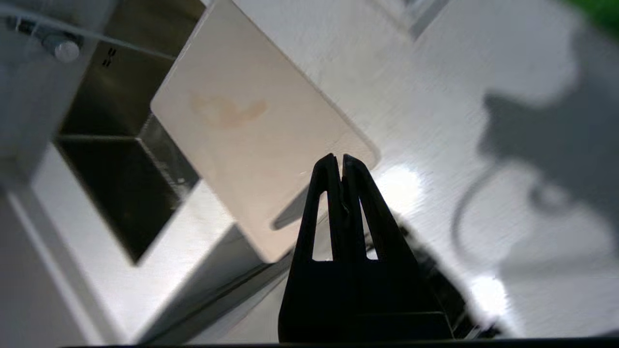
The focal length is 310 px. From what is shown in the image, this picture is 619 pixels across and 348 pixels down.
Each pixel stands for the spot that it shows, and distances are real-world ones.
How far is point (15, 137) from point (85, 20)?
403mm

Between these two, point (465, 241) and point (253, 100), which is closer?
point (465, 241)

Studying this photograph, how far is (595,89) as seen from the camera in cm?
32.2

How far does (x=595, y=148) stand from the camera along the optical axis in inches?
12.82

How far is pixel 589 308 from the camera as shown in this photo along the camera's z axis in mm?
323

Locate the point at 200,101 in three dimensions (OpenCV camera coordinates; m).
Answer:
(-0.196, -0.130, 0.563)

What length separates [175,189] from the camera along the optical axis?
35.24 inches

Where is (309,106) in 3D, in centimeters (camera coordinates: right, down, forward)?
(0.0, -10.1, 47.0)

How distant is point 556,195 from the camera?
342 mm

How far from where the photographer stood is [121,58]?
76.5 cm

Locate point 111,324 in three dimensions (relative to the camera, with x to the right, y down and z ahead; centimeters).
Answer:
(-45.5, 34.9, 71.7)

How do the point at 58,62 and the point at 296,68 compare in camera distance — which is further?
the point at 58,62

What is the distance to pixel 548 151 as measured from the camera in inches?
13.55

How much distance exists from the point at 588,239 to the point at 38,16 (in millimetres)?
991

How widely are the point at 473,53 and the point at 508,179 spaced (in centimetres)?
15.4

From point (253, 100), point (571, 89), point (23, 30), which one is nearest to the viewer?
point (571, 89)

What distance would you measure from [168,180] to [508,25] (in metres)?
0.862

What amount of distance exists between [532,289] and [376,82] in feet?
1.019

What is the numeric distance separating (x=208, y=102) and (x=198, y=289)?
17.72 inches

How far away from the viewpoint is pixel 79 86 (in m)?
0.756

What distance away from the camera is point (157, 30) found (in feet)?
2.533

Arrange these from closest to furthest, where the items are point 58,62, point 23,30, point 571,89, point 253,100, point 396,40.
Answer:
point 571,89
point 396,40
point 253,100
point 23,30
point 58,62

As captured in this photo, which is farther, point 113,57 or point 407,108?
point 113,57
